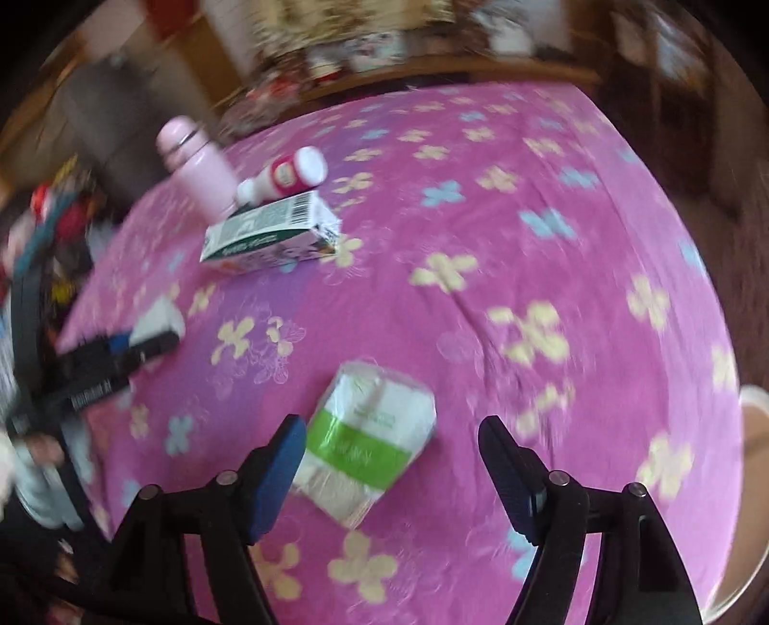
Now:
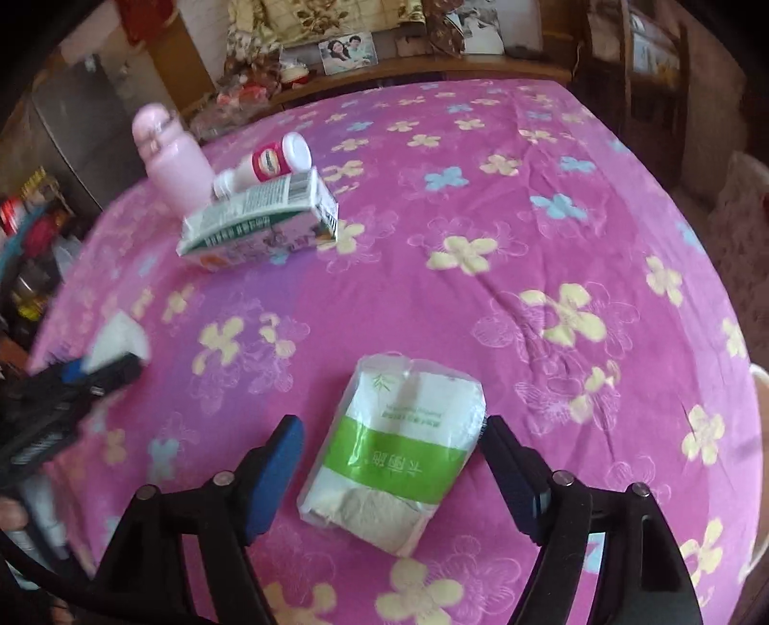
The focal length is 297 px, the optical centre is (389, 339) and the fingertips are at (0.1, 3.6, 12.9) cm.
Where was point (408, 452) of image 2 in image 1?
[365, 444]
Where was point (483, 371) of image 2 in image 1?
[440, 382]
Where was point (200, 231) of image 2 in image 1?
[218, 242]
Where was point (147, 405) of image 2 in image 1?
[170, 387]
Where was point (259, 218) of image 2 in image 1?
[266, 235]
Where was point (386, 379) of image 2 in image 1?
[361, 382]
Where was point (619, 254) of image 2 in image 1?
[602, 274]
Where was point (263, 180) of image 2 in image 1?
[278, 192]
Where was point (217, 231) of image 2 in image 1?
[231, 244]
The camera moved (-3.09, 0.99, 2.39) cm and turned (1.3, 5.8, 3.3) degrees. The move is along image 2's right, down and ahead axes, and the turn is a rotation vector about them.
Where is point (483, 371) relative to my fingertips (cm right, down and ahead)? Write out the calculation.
Same point in image 1: (440, 382)
Lens distortion: small
Without the rotation = (440, 382) rotated by (-1.3, -5.8, -3.3) degrees = (412, 386)
Parallax in x = 412 − 483 = -71 px
Pixels from centre = 412 − 389 = 23 px
Depth = (focal length × move right − pixels from centre × move ahead) / parallax = (297 × (-3.09) − 23 × 2.39) / (-71) = (-917.73 − 54.97) / (-71) = -972.7 / (-71) = 13.7 cm
Right of the camera ≈ 4.5 cm
Down from the camera ≈ 1.5 cm
Offset = (right, down, depth) − fingertips = (4.5, 1.5, 13.7) − (0.1, 3.6, 12.9) = (4.4, -2.1, 0.8) cm
Is that point where the fingertips would close? no
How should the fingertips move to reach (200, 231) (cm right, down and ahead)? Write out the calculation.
Same point in image 1: (218, 242)
Lens distortion: too large to triangulate
Estimated depth ≈ 17.0 cm
Right of the camera ≈ -13.5 cm
Down from the camera ≈ -7.7 cm
Offset = (right, down, depth) − fingertips = (-13.5, -7.7, 17.0) − (0.1, 3.6, 12.9) = (-13.6, -11.3, 4.1) cm
Is that point where the fingertips would close? no
